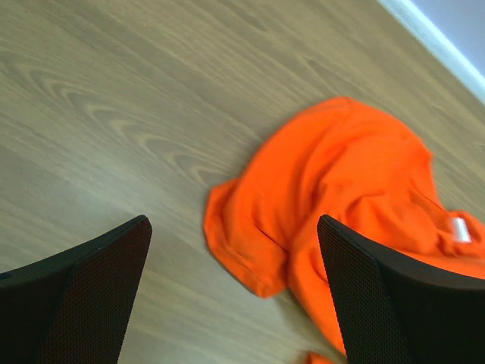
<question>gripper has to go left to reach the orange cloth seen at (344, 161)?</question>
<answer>no</answer>
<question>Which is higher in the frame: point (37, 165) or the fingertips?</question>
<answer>point (37, 165)</answer>
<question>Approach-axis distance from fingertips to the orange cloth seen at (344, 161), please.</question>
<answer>117 millimetres</answer>
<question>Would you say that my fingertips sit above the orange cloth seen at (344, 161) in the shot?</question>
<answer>no</answer>
